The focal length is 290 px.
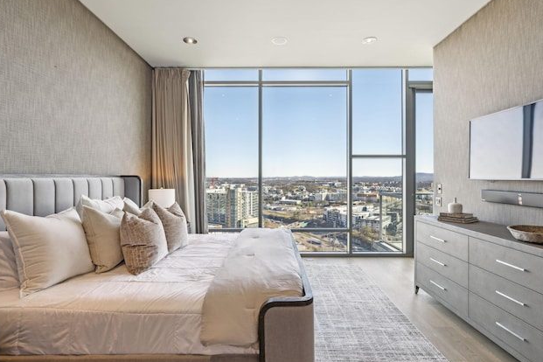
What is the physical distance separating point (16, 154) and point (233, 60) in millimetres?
2577

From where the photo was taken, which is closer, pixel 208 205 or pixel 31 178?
pixel 31 178

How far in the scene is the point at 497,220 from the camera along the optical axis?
2457 millimetres

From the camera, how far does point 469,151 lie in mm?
2728

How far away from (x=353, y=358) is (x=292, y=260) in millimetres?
758

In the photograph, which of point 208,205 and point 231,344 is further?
point 208,205

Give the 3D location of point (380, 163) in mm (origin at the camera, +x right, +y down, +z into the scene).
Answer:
(1637, -255, 4309)

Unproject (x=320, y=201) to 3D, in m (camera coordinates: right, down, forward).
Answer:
(0.75, 0.31, 4.39)

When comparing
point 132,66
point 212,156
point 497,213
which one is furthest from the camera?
point 212,156

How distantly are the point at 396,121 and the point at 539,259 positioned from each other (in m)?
3.03

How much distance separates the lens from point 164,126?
3960 mm

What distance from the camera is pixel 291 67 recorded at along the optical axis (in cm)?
389

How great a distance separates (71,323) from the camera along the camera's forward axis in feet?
4.45

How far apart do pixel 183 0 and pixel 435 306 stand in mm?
3540

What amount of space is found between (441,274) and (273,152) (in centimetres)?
263

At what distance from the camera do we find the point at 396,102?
4.29 meters

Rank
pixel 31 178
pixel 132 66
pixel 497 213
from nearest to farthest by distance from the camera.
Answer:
pixel 31 178
pixel 497 213
pixel 132 66

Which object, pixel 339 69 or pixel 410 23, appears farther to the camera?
pixel 339 69

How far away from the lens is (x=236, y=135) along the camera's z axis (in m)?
4.31

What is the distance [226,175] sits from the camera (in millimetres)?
4321

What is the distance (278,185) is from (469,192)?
240 cm

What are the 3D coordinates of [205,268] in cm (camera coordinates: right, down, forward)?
(-43, 58, 188)

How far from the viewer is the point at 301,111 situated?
433cm
